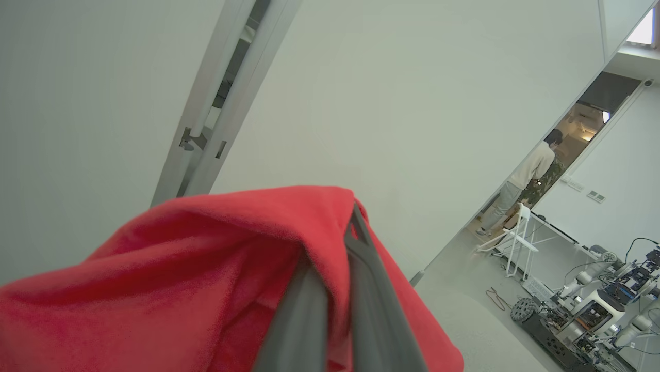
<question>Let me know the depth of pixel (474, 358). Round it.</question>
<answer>Roughly 53 cm</answer>
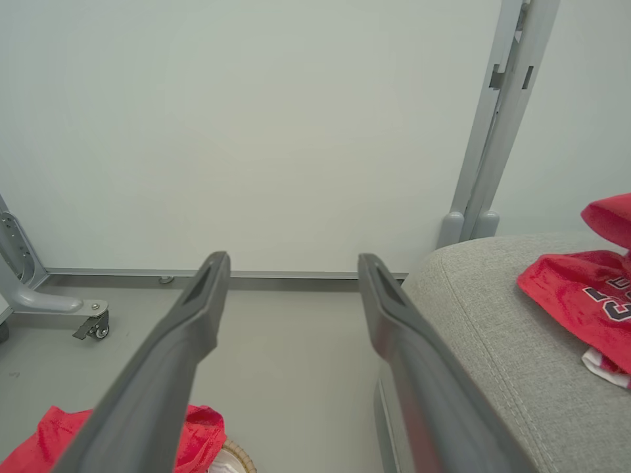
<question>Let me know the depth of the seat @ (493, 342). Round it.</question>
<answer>Roughly 29 cm</answer>
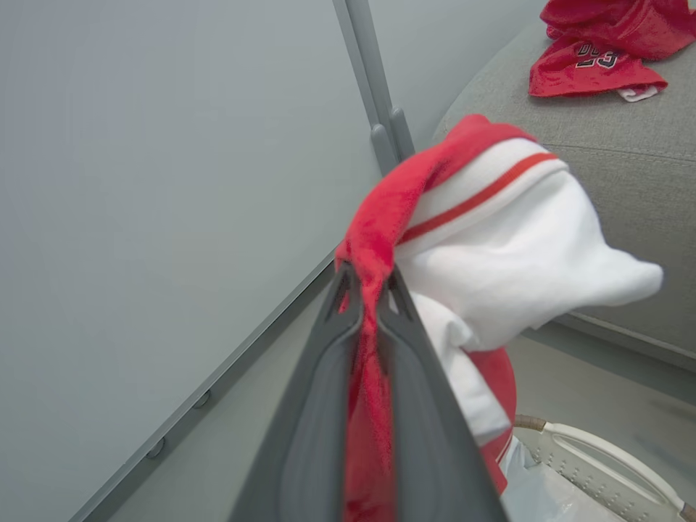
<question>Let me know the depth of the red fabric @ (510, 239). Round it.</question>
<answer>Roughly 11 cm</answer>
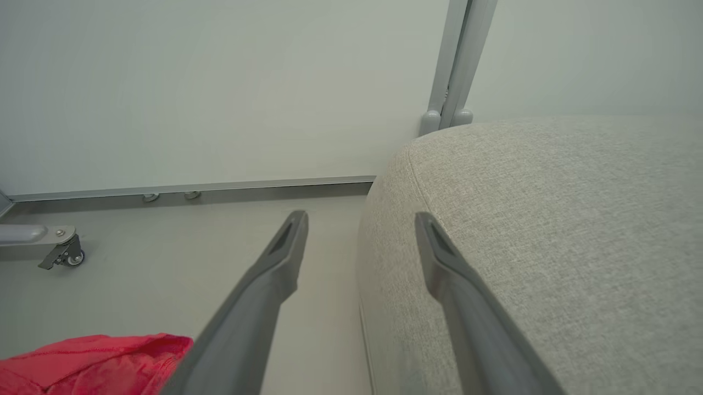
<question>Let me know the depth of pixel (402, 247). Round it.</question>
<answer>Roughly 22 cm</answer>
